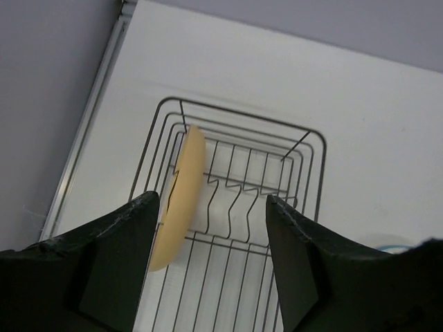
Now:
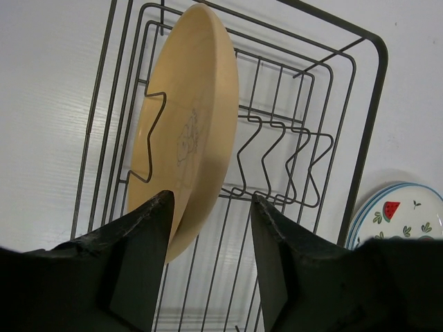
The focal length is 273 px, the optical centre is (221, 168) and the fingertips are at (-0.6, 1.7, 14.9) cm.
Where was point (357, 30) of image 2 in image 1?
[300, 127]
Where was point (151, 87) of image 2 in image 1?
[175, 168]
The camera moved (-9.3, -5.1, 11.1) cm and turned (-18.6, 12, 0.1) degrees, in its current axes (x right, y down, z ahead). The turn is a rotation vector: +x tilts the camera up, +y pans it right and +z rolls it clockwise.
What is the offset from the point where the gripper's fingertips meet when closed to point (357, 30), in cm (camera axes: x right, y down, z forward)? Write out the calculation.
Match in image 1: (300, 127)
Lens distortion: small
With the camera's turn undone = (300, 127) rotated by (18.6, -12, -0.1) degrees = (245, 31)
Shift in x = 245 - 357 = -112 px
Pixels from centre = 245 - 221 = 24 px
Depth = (focal length × move right - pixels from centre × move ahead) / shift = (273 × (-9.3) - 24 × 11.1) / (-112) = (-2538.9 - 266.4) / (-112) = -2805.3 / (-112) = 25.0 cm
Right of the camera ≈ 12.6 cm
Down from the camera ≈ -12.8 cm
From the fingertips = (right, down, depth) - fingertips = (12.6, -12.8, 25.0) - (-0.6, 1.7, 14.9) = (13.2, -14.5, 10.1) cm
Would the fingertips close on that exact spot? no
